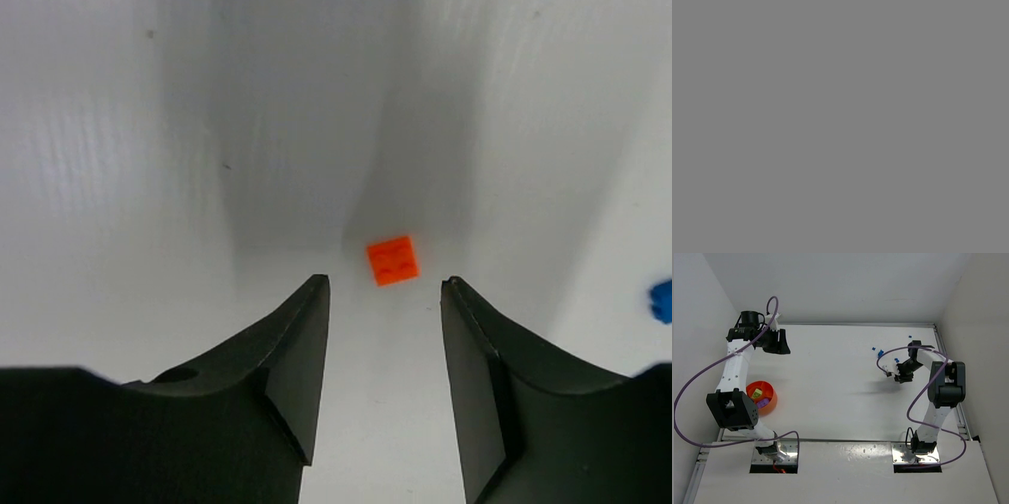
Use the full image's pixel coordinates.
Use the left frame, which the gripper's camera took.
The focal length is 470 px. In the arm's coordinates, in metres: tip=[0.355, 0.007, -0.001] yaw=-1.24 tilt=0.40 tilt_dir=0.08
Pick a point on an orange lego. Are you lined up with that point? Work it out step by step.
Orange lego: pixel (392, 261)
Going straight down, the gripper lands at: (377, 259)
Gap right in the image: about 0.005 m
Gap up in the image: about -0.002 m
Image right, in the arm's axes = (cos(yaw), sin(yaw)) = (cos(-1.24), sin(-1.24)) = (0.325, -0.946)
Image up, in the arm's axes = (-sin(yaw), cos(yaw)) = (0.946, 0.325)
Move = gap right * image right + gap up * image up = 0.005 * (0.325, -0.946) + (-0.002) * (0.946, 0.325) = (0.000, -0.005) m
Target = tip + move = (0.355, 0.007) + (0.000, -0.005) = (0.355, 0.002) m
Distance to move = sqrt(0.000^2 + (-0.005)^2) = 0.005 m
Lined up (within 0.02 m)? 0.005 < 0.02, so yes
